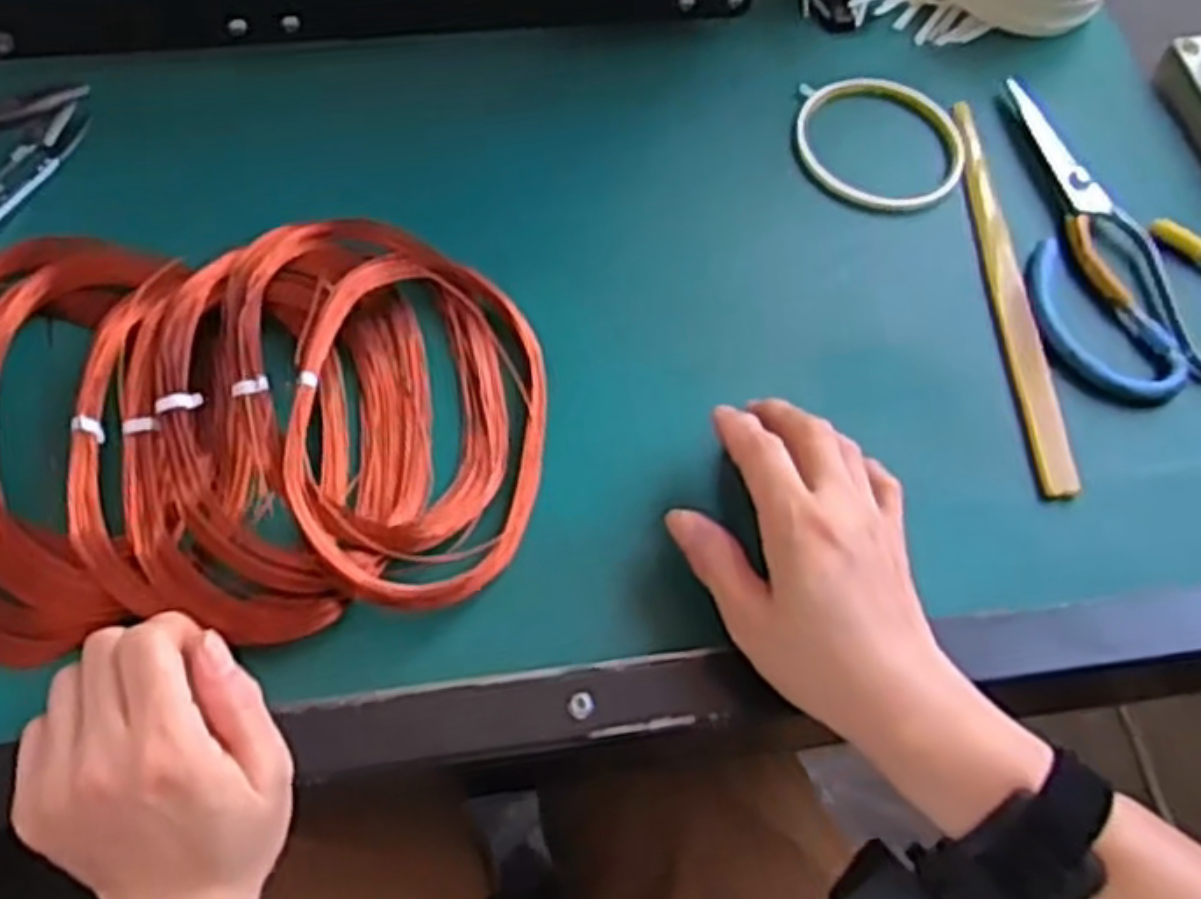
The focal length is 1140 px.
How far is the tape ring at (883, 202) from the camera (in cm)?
58.1
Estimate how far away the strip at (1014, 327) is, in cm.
54.6
